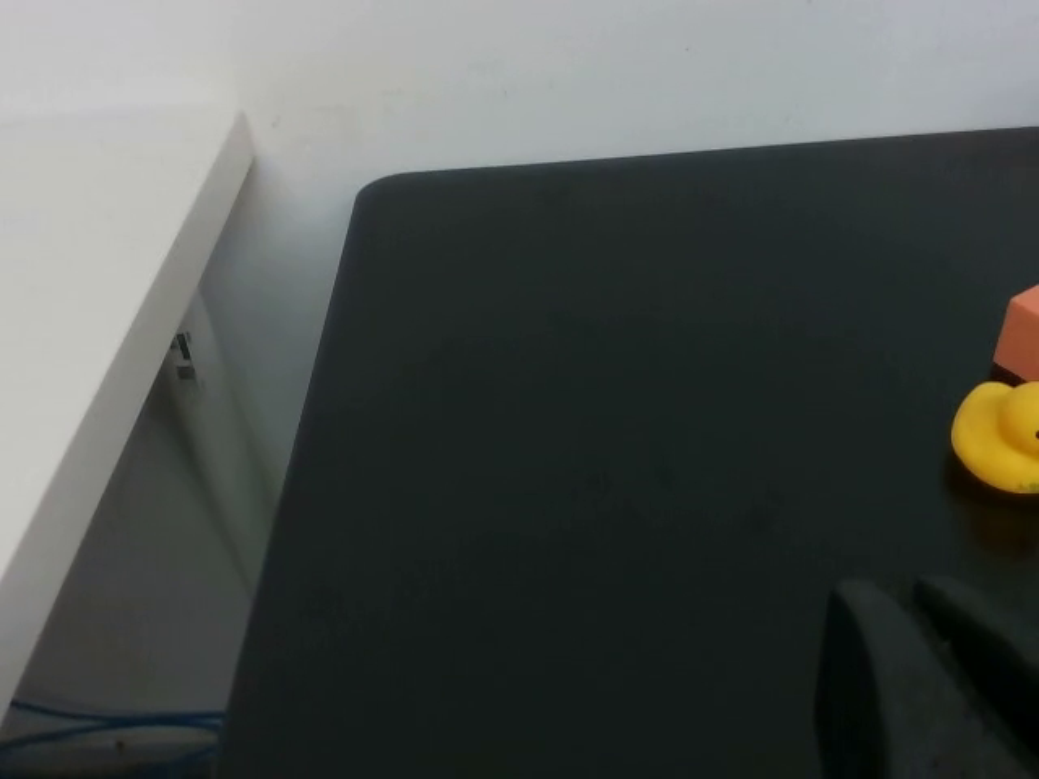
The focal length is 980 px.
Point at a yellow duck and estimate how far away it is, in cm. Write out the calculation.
Pixel: (1000, 435)
Edges: (994, 382), (994, 489)
Apparent size = 489 - 382 = 107 px
Actual size ≈ 5.0 cm
Distance from the camera = focal length · actual size / apparent size = 980 · 5.0 / 107 = 45.8 cm
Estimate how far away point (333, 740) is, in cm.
36.1
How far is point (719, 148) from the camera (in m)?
0.71
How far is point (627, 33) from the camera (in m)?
0.66
